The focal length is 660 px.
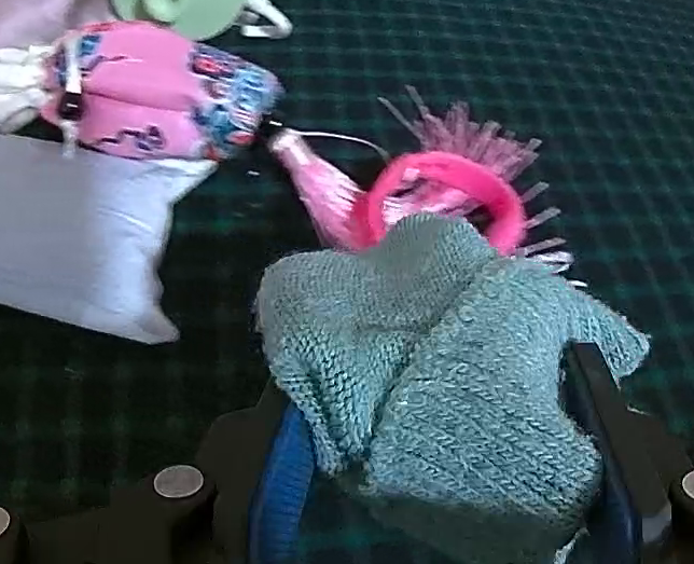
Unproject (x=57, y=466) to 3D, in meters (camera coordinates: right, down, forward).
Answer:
(-0.077, 0.050, 0.161)

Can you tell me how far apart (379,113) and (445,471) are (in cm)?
18.7

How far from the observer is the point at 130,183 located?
0.622 feet

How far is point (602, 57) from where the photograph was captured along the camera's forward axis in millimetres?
306

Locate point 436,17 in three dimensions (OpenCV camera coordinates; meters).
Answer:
(0.043, -0.130, 0.309)

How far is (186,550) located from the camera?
7.6cm

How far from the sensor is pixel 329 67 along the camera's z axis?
0.27m

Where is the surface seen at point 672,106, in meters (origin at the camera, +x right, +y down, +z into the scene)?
(0.158, -0.083, 0.288)

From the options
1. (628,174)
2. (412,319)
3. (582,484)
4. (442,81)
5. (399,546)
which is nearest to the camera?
(582,484)

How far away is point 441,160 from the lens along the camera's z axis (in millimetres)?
224

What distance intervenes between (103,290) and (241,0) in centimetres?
14.9

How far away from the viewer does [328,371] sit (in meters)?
0.10

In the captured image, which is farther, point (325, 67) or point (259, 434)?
point (325, 67)

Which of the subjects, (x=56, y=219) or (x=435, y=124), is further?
(x=435, y=124)

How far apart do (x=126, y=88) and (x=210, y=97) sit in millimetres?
28

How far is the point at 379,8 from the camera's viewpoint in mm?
308

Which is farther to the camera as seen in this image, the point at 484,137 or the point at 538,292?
the point at 484,137

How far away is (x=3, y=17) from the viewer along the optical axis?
227 mm

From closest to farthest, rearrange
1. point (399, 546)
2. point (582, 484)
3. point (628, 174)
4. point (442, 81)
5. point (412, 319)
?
point (582, 484)
point (412, 319)
point (399, 546)
point (628, 174)
point (442, 81)

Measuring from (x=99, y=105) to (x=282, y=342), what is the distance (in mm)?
120

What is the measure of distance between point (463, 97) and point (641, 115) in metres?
0.09

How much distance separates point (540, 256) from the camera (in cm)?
22.0

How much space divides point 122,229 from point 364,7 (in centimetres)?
18.7
